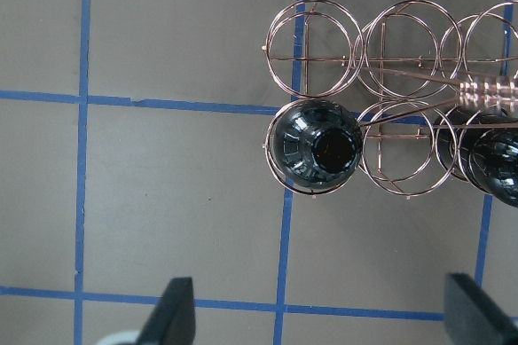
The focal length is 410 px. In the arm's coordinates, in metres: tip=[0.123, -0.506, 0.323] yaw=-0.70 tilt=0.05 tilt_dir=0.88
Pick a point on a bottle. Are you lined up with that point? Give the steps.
Bottle: pixel (317, 137)
Spot straight below the gripper: (297, 170)
Gap right in the picture ≈ 0.006 m
Gap up in the picture ≈ 0.053 m
Picture right, in the arm's axes = (cos(yaw), sin(yaw)) = (cos(-0.70), sin(-0.70)) = (0.765, -0.644)
Picture up, in the arm's axes = (-sin(yaw), cos(yaw)) = (0.644, 0.765)
Move = gap right × picture right + gap up × picture up = 0.006 × (0.765, -0.644) + 0.053 × (0.644, 0.765) = (0.039, 0.037) m
Target = tip + move = (0.123, -0.506) + (0.039, 0.037) = (0.162, -0.469) m
Distance to move = √(0.039² + 0.037²) = 0.054 m
Lined up (within 0.02 m)? 0.054 ≥ 0.02, so no
